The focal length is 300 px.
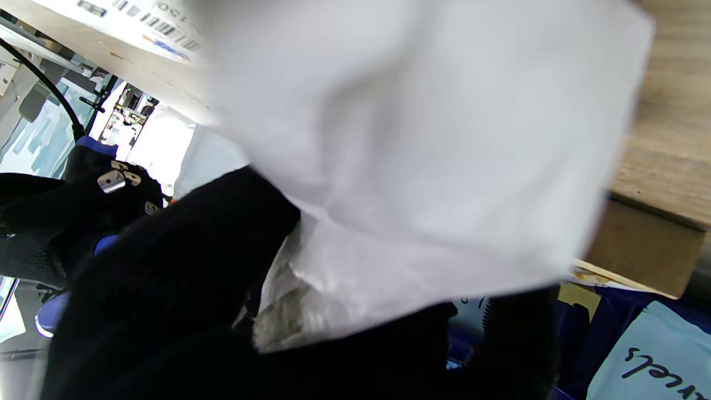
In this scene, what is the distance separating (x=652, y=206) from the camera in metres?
0.13

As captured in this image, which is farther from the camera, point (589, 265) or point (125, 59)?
point (125, 59)

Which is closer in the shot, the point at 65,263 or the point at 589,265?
the point at 589,265

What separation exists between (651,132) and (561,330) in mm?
247

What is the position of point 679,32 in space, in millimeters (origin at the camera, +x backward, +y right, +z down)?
(-60, 70, -35)

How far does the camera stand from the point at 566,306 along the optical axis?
0.914 ft

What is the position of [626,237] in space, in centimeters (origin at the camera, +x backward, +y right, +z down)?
(-12.7, 12.1, 1.4)

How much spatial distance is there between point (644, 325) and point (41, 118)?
8.807ft

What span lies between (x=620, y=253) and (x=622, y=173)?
0.04 meters

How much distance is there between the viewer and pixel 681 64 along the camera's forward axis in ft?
0.22

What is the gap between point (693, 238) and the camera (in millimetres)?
124

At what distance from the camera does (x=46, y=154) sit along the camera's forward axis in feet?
5.95

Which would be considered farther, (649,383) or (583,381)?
(583,381)

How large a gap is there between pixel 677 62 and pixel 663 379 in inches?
10.30

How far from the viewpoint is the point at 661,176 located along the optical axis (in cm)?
10.7

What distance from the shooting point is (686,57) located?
6.4 centimetres

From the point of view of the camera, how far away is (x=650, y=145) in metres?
0.10

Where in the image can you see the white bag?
(422, 155)
